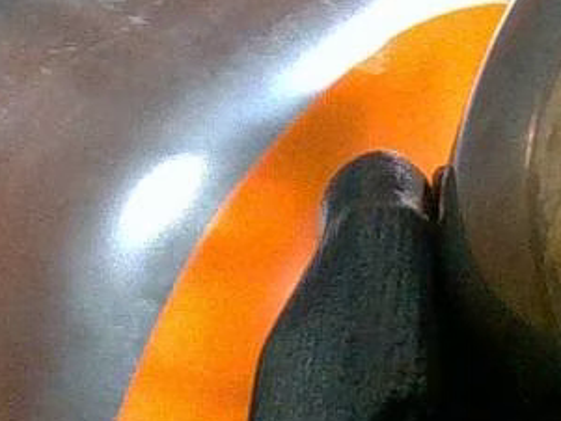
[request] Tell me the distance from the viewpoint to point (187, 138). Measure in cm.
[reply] 28.8 cm
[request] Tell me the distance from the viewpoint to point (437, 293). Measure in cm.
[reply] 7.0 cm
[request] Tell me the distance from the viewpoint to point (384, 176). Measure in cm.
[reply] 8.3 cm
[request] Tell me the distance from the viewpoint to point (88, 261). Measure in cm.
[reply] 29.0 cm
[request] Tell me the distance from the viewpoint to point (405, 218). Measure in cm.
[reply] 7.4 cm
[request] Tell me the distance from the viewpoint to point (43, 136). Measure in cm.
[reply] 27.4 cm
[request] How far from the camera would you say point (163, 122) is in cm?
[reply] 28.5 cm
